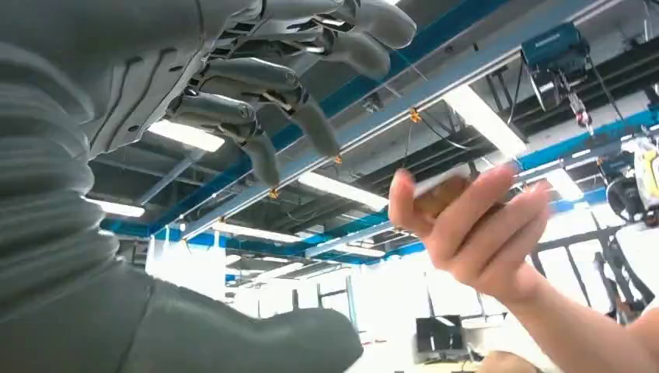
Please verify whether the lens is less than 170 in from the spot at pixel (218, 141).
Yes.
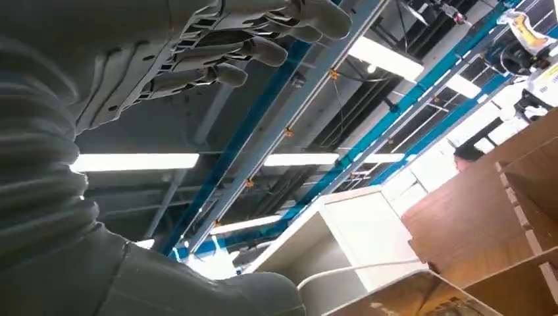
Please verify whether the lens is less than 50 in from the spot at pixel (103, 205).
No.
